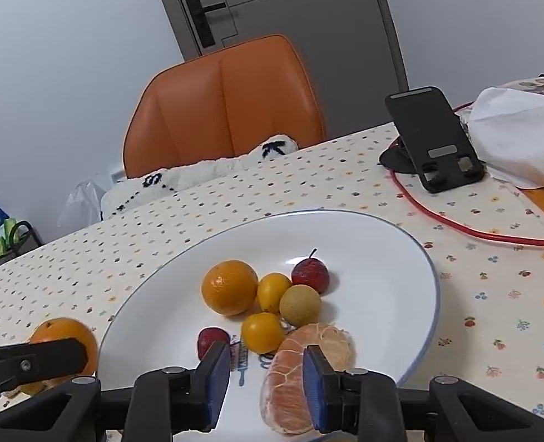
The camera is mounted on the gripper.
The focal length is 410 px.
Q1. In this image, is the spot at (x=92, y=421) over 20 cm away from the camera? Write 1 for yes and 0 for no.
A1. 0

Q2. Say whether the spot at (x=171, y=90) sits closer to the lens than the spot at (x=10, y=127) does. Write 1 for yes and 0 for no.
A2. 1

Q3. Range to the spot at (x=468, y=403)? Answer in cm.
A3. The camera is 7.6 cm from the spot at (x=468, y=403).

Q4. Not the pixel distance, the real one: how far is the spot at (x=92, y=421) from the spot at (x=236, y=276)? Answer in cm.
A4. Best guess: 19.4 cm.

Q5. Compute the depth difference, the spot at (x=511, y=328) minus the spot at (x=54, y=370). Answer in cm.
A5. About 5.9 cm.

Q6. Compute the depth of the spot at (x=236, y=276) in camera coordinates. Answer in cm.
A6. 26.7 cm, roughly.

